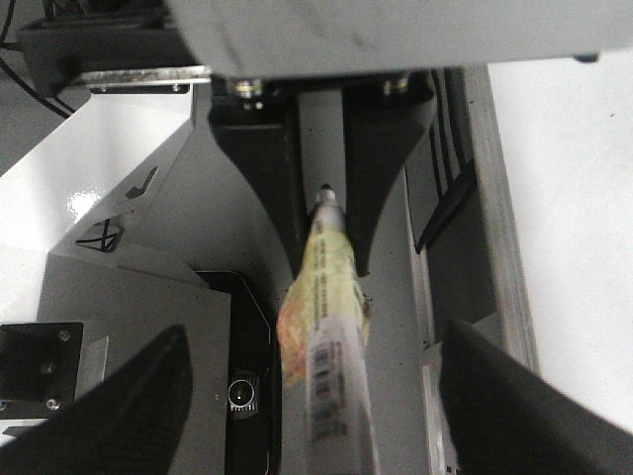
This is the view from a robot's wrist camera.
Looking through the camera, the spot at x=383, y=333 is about 113.5 cm away.
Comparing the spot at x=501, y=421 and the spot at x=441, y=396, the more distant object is the spot at x=441, y=396.
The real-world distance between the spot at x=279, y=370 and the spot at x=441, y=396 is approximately 101.5 cm.
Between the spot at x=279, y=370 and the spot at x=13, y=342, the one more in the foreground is the spot at x=13, y=342.
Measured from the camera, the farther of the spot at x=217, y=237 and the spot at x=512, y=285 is the spot at x=217, y=237.
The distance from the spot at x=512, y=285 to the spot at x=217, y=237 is 99.9 cm.
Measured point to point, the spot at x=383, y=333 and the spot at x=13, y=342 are 87.6 cm apart.
